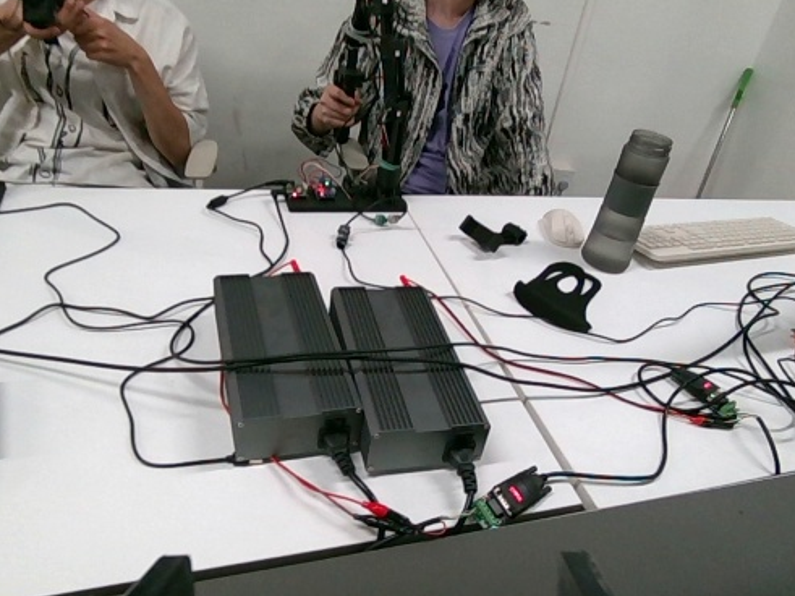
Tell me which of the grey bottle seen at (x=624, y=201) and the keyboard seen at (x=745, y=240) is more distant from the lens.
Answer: the keyboard
